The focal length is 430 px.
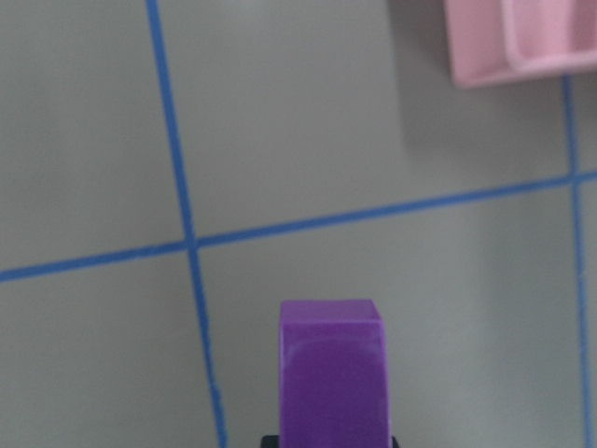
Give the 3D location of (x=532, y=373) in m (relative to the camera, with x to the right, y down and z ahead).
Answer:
(0.251, 0.158, 0.465)

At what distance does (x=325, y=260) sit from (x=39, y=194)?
0.865 feet

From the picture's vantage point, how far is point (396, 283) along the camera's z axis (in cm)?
43.5

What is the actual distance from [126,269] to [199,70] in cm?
19.2

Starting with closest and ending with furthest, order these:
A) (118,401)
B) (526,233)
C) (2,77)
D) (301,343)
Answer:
(301,343) → (2,77) → (118,401) → (526,233)

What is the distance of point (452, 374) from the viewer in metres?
0.452

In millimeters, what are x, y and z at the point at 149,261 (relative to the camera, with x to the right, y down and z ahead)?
(-137, 32, 398)

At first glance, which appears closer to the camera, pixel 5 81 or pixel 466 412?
pixel 5 81

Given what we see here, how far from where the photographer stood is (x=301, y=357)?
0.433 feet

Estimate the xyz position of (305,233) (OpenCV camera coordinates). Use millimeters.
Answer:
(6, 7, 417)

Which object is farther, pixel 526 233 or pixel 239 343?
pixel 526 233

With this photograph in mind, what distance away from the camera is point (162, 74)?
1.266ft

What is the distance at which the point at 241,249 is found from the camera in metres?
0.409

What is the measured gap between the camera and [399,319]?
0.438 m

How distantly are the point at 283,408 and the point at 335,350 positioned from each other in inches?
0.97

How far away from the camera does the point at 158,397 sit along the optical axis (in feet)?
1.345

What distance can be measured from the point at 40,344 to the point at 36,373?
0.027 metres

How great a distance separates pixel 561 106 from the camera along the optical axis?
442 millimetres

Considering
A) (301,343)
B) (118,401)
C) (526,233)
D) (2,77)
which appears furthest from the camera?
(526,233)

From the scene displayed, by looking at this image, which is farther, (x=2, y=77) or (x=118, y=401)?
(x=118, y=401)

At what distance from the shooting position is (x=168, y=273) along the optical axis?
40.2 cm

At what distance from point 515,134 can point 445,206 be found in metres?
0.103

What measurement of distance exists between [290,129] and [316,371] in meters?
0.306
